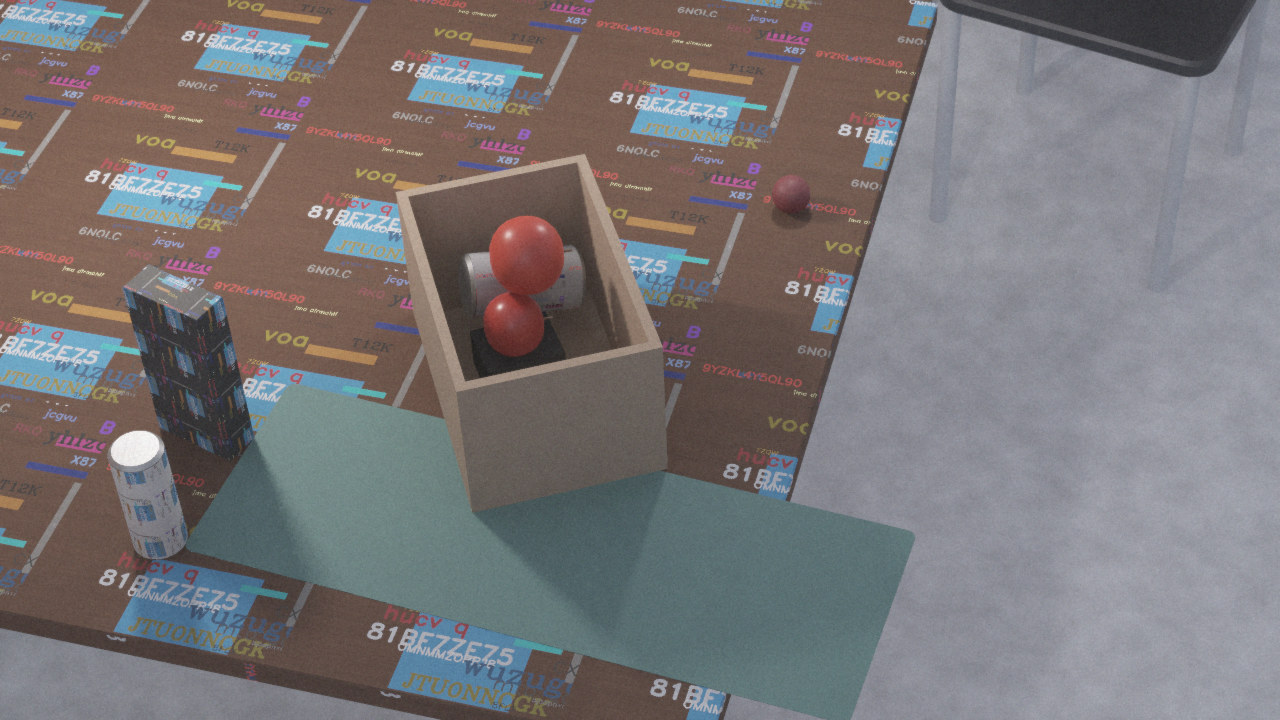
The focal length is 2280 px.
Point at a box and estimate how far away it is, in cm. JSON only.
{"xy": [189, 361], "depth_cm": 222.4}
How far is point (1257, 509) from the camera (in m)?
3.322
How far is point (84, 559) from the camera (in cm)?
222.2
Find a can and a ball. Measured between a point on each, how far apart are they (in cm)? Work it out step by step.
Can: pixel (148, 494), depth ≈ 214.8 cm
Ball: pixel (791, 194), depth ≈ 251.6 cm
Offset in the image plane ≈ 70.2 cm
Depth offset = 251.6 - 214.8 = 36.8 cm
Total distance = √(offset in the image plane² + depth offset²) = √(70.2² + 36.8²) = 79.3 cm
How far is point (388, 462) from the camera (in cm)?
229.8
